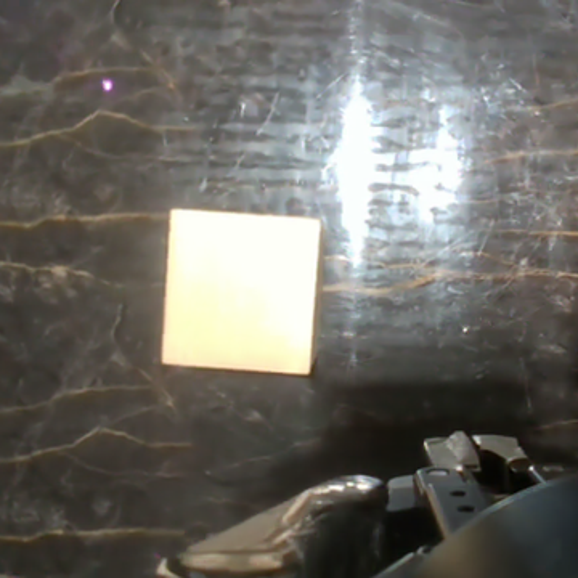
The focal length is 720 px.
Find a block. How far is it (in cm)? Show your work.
Pixel: (243, 257)
Edges: (237, 370), (247, 213)
Apparent span = √((247 - 237)² + (370 - 213)²) = 157 px
Real span ≈ 6.0 cm
Distance from the camera = focal length × real span / apparent span = 720 × 6.0 / 157 = 27.5 cm
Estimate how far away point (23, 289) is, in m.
0.339
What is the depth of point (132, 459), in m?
0.341
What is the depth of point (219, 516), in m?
0.340
